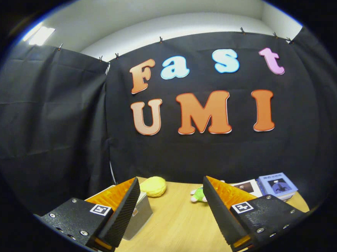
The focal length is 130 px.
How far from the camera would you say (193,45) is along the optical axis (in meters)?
0.76

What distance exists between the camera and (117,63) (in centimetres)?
108.3

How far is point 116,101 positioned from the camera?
109.2 centimetres

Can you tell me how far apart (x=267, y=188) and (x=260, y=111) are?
520 millimetres

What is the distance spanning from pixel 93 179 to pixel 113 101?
2.810 ft

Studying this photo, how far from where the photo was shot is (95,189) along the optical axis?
823 millimetres

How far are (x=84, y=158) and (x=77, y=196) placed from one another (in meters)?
0.40

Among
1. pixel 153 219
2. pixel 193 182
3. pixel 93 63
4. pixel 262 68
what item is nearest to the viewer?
pixel 153 219

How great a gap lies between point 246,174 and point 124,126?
1084 millimetres

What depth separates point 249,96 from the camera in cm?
65.2

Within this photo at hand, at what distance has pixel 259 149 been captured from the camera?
64.6 cm

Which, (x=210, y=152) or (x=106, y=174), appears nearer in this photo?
(x=210, y=152)

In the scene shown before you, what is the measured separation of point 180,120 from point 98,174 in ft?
2.88

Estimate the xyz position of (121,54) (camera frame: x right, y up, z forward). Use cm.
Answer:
(-50.6, 88.4, 108.5)

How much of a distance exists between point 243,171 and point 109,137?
119.2 cm

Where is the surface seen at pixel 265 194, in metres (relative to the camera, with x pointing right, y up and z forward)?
(0.458, -0.372, 0.369)

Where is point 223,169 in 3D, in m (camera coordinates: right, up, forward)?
(0.374, -0.346, 0.754)

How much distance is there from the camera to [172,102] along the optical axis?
87.2 centimetres

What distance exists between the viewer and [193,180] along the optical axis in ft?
2.76

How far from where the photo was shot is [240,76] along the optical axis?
0.66 m

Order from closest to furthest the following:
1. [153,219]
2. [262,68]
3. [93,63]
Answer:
[153,219], [262,68], [93,63]

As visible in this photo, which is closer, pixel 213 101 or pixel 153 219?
pixel 153 219

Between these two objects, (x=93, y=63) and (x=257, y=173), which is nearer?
(x=257, y=173)
